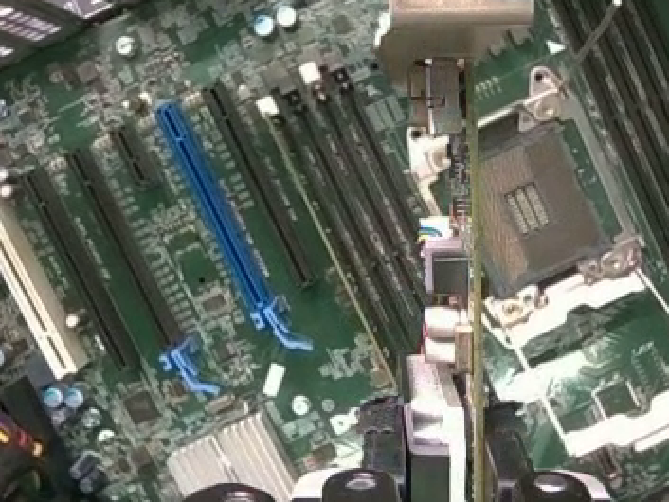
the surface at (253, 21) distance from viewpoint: 0.300 metres.
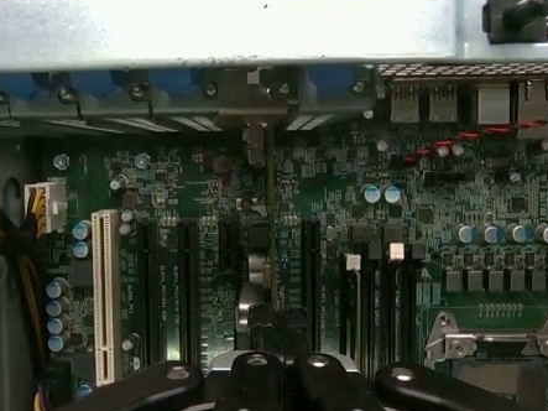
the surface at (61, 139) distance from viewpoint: 0.239 metres.
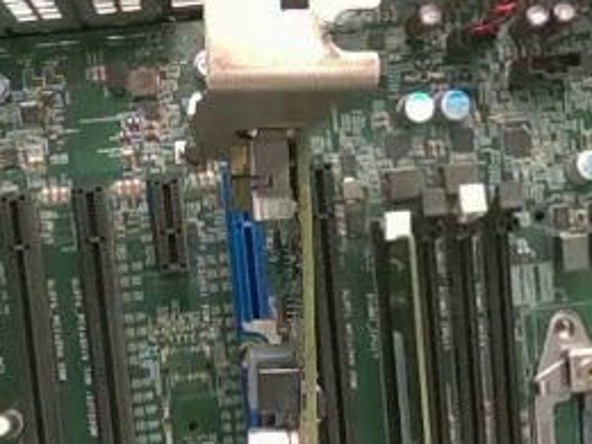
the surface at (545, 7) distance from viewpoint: 0.256 metres.
